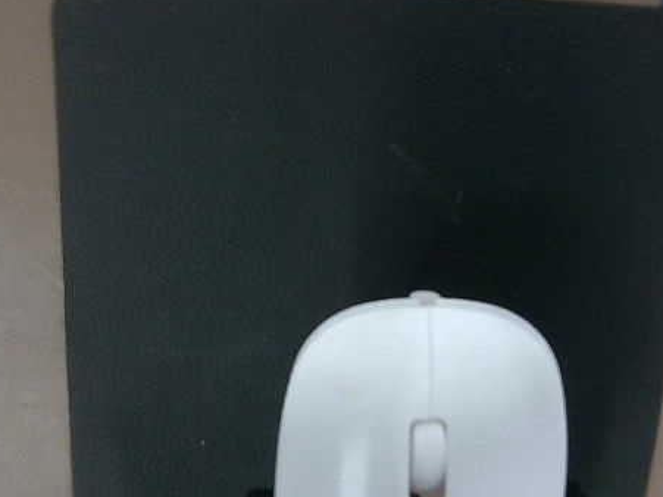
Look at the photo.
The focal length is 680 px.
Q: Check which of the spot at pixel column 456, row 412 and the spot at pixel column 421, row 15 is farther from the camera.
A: The spot at pixel column 421, row 15 is the farther one.
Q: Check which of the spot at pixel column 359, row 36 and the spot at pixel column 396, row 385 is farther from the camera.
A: The spot at pixel column 359, row 36 is the farther one.
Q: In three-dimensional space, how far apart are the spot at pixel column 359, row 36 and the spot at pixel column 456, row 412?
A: Roughly 0.094 meters.
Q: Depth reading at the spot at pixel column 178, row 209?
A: Around 0.174 meters.
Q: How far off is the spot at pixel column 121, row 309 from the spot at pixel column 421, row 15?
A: Straight line: 0.106 meters.
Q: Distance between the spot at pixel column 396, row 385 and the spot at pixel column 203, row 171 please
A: ~0.078 meters
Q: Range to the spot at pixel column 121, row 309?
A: It's about 0.178 meters away.
